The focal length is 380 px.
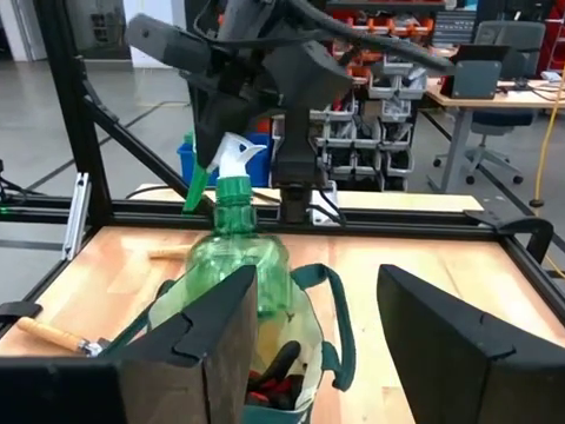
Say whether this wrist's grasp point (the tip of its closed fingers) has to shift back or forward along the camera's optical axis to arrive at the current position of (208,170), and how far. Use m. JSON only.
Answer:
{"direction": "forward", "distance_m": 0.219}

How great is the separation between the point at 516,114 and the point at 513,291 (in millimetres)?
2710

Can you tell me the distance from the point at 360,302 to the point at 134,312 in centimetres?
31.1

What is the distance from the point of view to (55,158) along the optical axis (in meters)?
3.157

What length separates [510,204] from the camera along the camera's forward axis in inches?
105.49

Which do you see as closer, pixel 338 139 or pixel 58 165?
pixel 338 139

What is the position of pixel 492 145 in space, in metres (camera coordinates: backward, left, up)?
(-3.782, -2.089, 0.661)

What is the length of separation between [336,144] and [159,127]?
2348mm

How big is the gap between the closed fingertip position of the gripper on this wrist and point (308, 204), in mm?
570

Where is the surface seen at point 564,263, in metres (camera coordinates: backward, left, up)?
(-2.075, -1.543, -0.281)

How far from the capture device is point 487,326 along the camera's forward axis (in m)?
0.068

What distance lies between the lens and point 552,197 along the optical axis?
278.7cm

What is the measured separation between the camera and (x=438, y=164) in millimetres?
3289

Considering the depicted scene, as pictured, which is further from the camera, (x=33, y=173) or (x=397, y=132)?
(x=33, y=173)

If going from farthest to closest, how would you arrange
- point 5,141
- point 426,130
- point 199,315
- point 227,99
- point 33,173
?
point 426,130 > point 5,141 > point 33,173 > point 227,99 > point 199,315

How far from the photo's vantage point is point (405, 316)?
86mm

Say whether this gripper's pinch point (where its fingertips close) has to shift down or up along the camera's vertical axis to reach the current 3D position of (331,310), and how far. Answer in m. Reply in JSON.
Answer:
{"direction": "down", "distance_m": 0.115}

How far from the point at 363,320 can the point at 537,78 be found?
3.246 metres

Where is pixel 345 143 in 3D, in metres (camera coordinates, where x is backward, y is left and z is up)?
(-2.263, -0.373, 0.408)

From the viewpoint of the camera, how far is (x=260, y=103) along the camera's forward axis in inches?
11.85

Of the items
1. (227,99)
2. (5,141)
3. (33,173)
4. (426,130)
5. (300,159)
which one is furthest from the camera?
(426,130)

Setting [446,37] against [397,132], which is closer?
[397,132]

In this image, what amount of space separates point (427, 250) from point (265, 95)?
463 mm

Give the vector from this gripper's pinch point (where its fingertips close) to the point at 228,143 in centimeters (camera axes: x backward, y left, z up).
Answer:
(-20.3, 5.3, 7.6)

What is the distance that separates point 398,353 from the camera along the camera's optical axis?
0.297 feet

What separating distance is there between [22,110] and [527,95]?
500.7 centimetres

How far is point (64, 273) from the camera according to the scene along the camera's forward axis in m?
0.582
